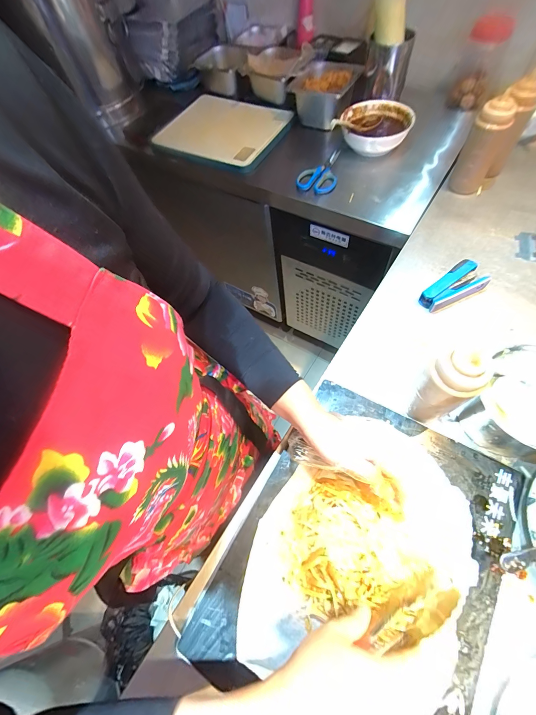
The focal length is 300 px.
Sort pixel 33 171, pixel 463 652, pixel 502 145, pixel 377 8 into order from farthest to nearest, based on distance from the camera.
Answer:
pixel 377 8 > pixel 502 145 > pixel 463 652 > pixel 33 171

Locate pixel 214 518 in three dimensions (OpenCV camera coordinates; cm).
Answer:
(-8.4, 25.0, 47.3)

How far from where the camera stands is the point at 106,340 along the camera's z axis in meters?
0.184

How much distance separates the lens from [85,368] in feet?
0.562

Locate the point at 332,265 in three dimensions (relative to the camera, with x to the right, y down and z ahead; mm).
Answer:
(185, -263, 876)

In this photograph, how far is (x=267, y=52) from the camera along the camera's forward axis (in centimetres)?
86.8

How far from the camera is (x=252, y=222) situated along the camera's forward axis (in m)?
0.905

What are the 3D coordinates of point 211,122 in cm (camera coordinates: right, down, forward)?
(-18.5, -76.5, 99.3)

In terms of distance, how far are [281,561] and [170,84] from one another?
135.8 cm

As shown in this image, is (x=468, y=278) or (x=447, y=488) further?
(x=468, y=278)

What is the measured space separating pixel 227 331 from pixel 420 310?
41.7cm

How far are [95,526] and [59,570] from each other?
0.083 ft

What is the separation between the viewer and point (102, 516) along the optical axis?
0.606 ft

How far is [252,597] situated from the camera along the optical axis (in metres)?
0.376

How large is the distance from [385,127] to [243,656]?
1072 mm

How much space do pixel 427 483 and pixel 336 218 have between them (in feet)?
1.933

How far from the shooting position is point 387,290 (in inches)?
24.45

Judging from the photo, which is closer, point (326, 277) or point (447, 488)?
point (447, 488)

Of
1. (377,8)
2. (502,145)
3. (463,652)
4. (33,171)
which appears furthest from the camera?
(377,8)

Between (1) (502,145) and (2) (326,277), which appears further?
(2) (326,277)

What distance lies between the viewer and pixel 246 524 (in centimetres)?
41.7

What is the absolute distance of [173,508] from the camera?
0.333 meters

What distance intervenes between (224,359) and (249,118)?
87.6cm
